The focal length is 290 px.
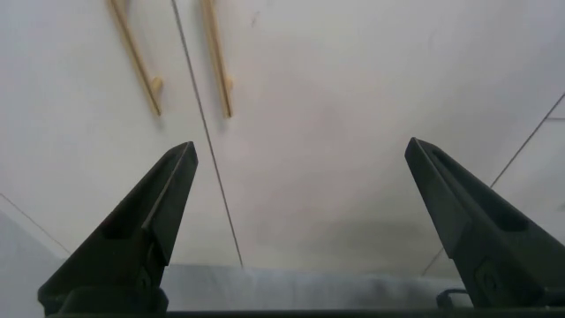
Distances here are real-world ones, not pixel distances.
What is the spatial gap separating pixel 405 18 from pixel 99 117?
0.366 metres

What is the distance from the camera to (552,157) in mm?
375

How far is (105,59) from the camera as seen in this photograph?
301 mm

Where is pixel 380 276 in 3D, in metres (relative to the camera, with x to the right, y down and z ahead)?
(0.266, 0.305, 0.773)

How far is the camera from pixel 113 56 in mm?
298

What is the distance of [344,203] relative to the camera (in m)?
0.469

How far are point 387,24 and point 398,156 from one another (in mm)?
182

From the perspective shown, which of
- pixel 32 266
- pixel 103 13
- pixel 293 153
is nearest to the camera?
pixel 103 13

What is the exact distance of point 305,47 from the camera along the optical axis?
0.922 ft

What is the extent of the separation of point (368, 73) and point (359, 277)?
632 millimetres

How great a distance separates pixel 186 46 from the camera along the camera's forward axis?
0.286 meters

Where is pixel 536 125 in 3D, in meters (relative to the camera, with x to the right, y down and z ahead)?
(0.302, -0.045, 0.336)

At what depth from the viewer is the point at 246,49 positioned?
11.22 inches

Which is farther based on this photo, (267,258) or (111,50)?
(267,258)

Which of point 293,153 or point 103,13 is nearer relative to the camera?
point 103,13

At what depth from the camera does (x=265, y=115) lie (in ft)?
1.134

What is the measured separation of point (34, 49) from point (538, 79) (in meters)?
0.524

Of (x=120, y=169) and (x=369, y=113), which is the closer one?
(x=369, y=113)

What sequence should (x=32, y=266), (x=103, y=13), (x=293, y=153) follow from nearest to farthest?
(x=103, y=13)
(x=293, y=153)
(x=32, y=266)

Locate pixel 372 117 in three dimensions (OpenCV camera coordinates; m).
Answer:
(0.107, -0.055, 0.339)

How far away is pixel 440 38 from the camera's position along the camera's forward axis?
0.878 feet

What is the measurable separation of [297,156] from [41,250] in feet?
2.115

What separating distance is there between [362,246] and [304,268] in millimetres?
163
